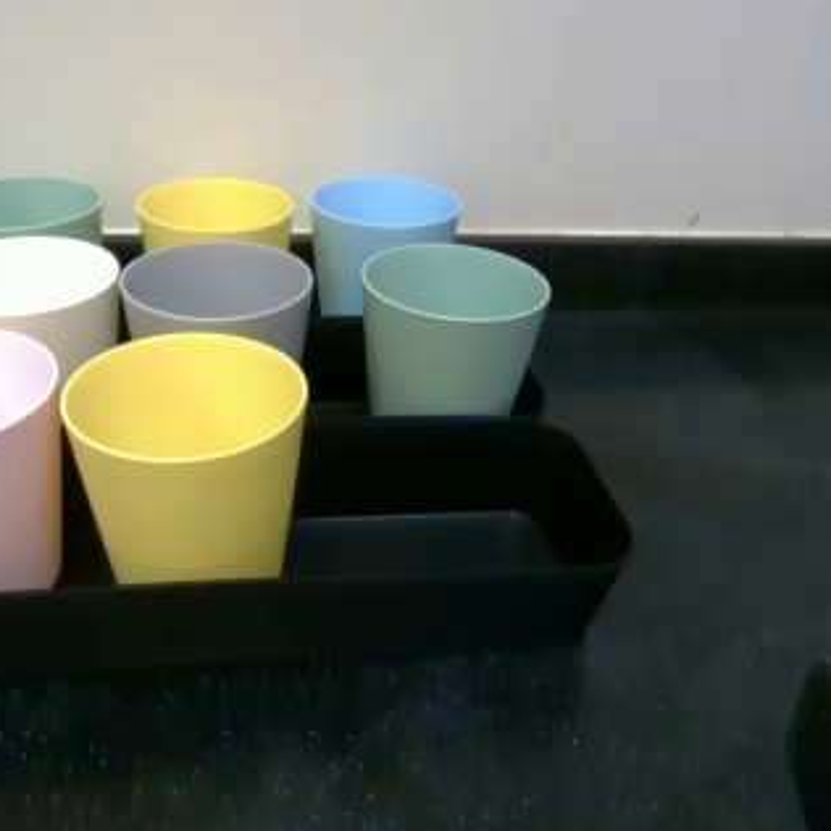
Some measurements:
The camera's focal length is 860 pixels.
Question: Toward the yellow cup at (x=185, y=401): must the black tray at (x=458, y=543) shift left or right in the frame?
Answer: Left

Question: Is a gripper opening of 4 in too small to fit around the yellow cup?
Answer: No

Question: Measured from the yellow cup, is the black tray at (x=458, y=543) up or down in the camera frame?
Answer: Down

